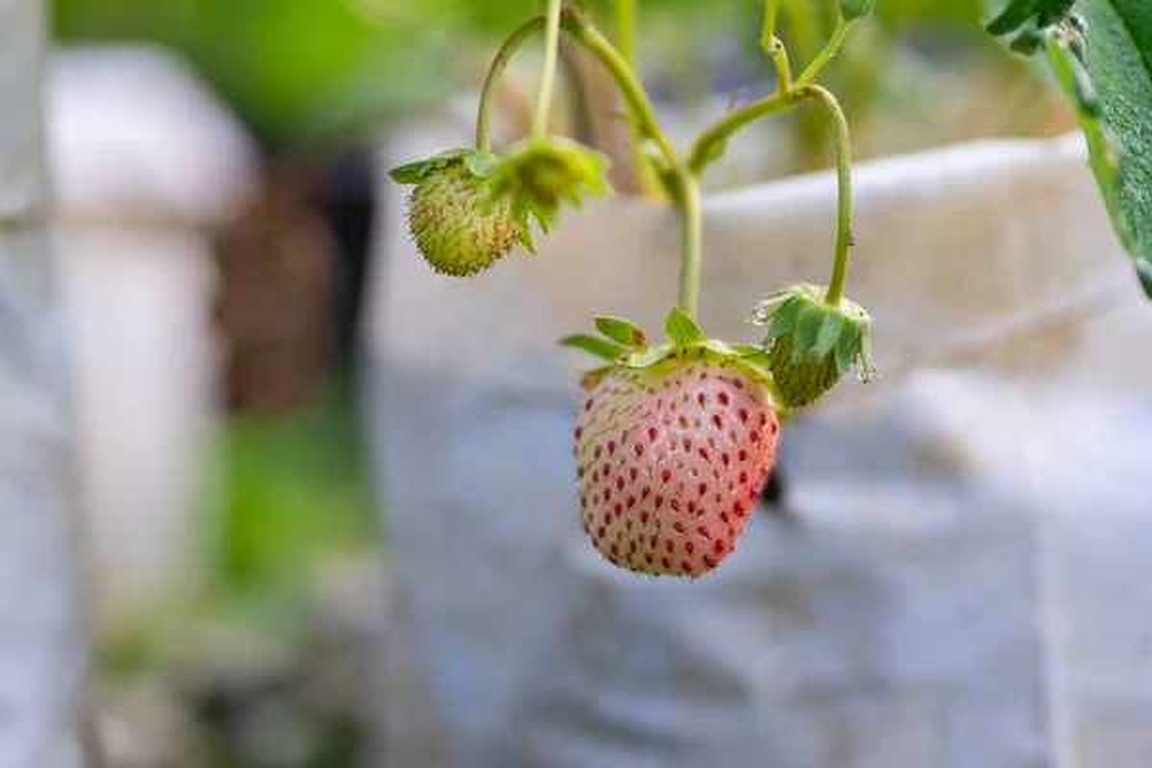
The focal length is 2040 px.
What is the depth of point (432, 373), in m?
0.43
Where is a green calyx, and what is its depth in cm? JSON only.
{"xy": [676, 346], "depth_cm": 30.4}
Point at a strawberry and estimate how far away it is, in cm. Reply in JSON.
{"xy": [671, 448], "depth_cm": 30.0}
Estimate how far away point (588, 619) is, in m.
0.41
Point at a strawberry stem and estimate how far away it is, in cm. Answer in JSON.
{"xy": [669, 154], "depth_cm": 32.4}
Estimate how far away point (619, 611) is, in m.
0.40
